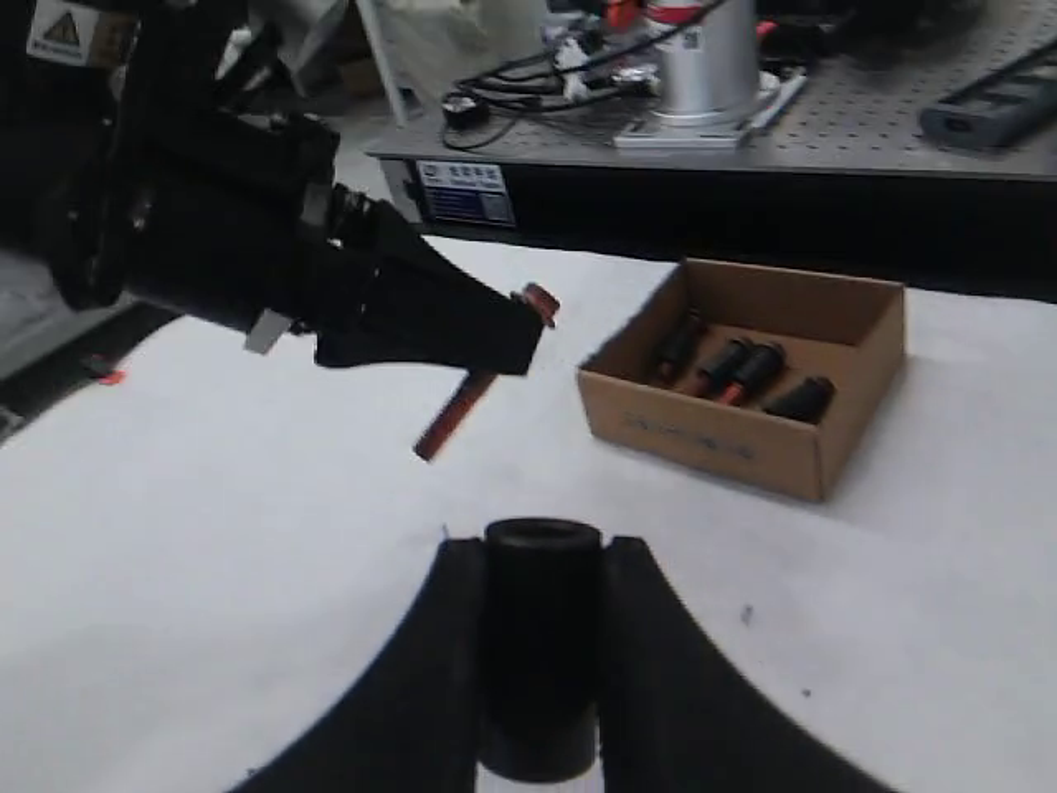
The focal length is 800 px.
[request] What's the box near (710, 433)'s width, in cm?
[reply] 16.3 cm
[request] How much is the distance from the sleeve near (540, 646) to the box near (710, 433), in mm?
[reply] 360 mm
